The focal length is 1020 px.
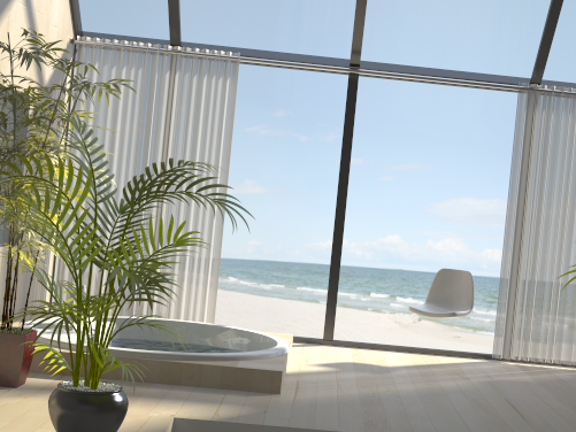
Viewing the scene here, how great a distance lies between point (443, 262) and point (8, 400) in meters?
13.6

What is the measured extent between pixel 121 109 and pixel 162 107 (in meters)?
0.31

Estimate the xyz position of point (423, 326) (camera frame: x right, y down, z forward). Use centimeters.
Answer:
(239, 196, 1780)

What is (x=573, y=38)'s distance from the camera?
1733 cm

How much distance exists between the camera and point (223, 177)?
7.59 m

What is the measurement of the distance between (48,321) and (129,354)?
1.14 metres

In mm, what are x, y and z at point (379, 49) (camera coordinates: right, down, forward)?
(1624, -2927, 17877)

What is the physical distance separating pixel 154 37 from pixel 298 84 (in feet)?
8.38

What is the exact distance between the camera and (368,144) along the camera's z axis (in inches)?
704

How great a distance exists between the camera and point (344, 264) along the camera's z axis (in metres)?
17.9

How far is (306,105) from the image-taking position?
17.9m

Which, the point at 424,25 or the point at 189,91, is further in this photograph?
the point at 424,25

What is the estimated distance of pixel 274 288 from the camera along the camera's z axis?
17891 millimetres

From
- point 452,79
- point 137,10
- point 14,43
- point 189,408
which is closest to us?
point 189,408

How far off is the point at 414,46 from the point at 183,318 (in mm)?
11289

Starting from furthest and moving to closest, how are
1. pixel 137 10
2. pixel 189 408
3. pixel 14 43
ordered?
1. pixel 137 10
2. pixel 14 43
3. pixel 189 408

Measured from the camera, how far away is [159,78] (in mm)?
7606

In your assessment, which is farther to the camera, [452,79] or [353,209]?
[353,209]

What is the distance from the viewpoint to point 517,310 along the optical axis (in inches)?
295

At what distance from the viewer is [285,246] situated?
1790 cm

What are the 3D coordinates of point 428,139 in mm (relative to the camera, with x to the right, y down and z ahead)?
(2471, -1348, 17795)

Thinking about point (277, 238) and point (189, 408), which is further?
point (277, 238)

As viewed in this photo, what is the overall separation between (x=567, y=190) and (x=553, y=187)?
106 mm
